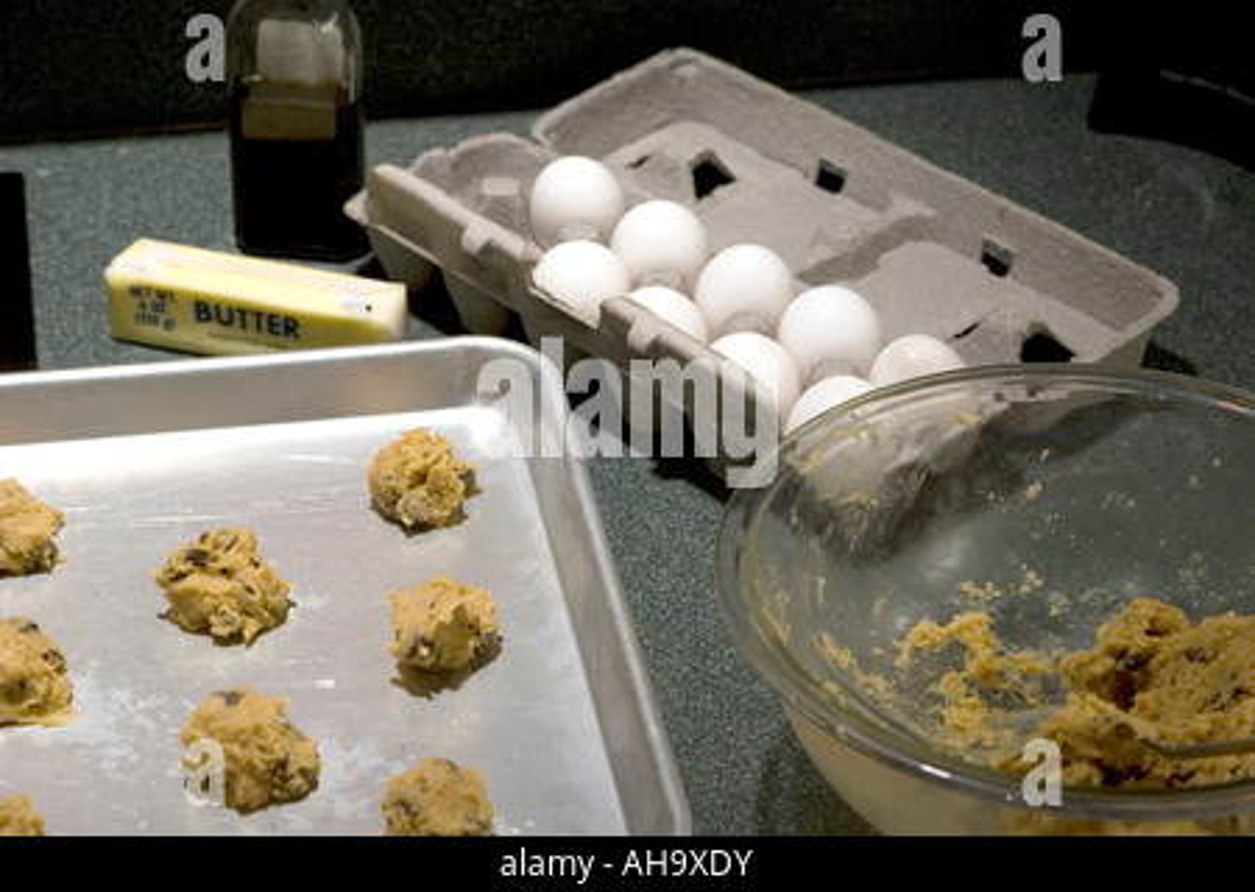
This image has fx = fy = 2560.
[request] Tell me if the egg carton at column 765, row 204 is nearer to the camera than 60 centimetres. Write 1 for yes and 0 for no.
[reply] 0
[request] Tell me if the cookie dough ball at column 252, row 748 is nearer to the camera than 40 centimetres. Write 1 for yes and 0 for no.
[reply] 0
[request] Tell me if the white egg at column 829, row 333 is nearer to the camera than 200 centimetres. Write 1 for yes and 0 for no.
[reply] 1
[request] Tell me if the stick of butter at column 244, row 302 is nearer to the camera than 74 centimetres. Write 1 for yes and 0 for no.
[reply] 0
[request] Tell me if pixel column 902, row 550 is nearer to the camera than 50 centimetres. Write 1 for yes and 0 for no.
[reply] 0
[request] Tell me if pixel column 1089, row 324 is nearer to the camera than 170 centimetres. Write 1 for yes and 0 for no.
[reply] 1
